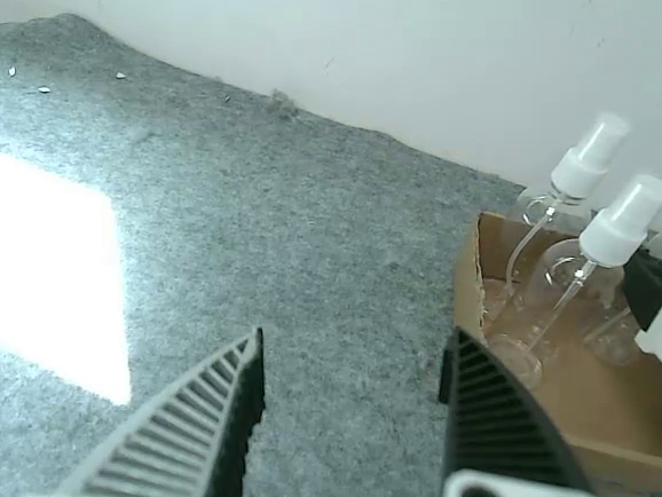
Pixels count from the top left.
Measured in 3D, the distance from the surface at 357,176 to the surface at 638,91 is 22.7 cm.
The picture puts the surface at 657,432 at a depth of 31.3 cm.
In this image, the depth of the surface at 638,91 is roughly 41.0 cm.
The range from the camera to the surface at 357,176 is 44.7 cm.
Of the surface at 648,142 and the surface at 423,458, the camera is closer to the surface at 423,458.
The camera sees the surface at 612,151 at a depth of 26.6 cm.
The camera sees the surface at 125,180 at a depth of 39.6 cm.
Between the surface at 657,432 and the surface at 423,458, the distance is 15.3 cm.
